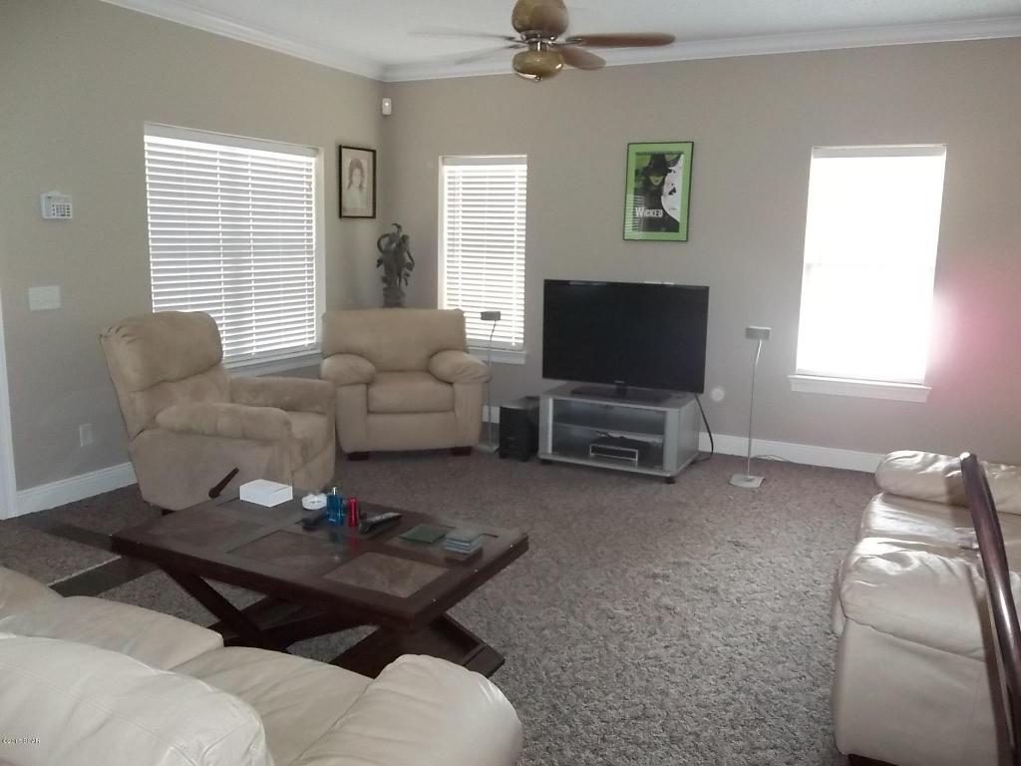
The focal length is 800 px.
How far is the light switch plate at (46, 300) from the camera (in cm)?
410.9
